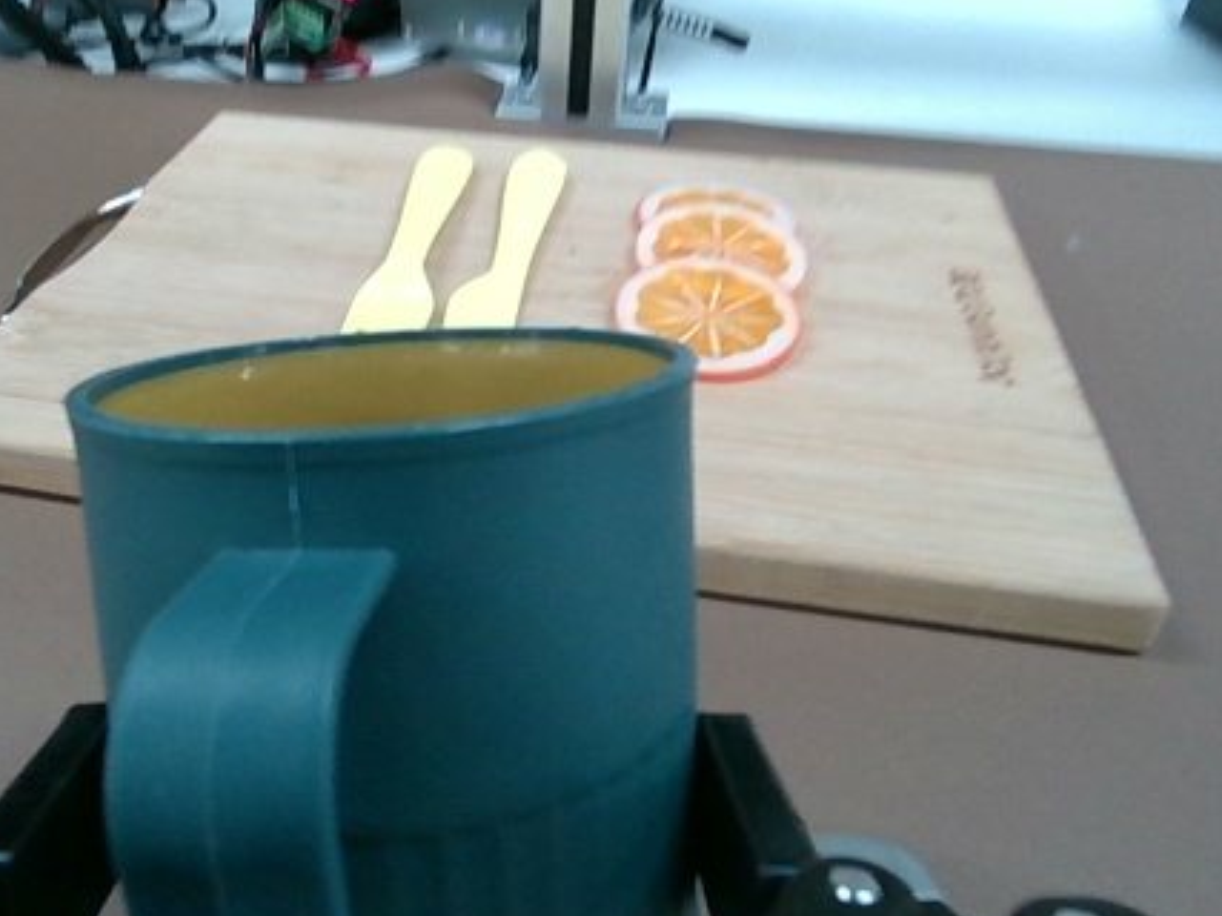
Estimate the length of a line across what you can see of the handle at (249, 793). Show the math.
Physical size ≈ 2.0 cm
Opposite edges: (105, 785), (334, 799)
Size in the image = sqrt((334 - 105)^2 + (799 - 785)^2) = 229 px
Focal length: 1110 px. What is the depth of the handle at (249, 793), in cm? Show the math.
Depth = focal length * physical size / size in the image = 1110 * 2.0 / 229 = 9.7 cm
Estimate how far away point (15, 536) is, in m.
0.291
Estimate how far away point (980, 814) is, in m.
0.224
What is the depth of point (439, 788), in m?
0.112
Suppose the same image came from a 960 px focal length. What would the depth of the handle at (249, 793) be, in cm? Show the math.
Depth = focal length * physical size / size in the image = 960 * 2.0 / 229 = 8.4 cm
